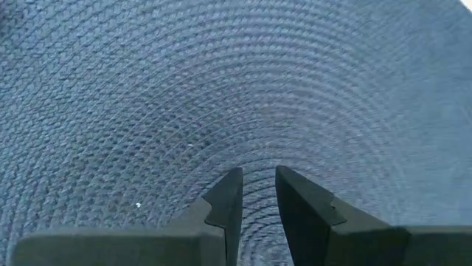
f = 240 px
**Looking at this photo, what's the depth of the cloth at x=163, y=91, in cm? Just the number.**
12.1

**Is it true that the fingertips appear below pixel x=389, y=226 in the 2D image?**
no

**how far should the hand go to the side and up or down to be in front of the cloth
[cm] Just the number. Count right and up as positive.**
[-4.8, 3.5]

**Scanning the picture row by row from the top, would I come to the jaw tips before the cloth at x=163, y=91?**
no

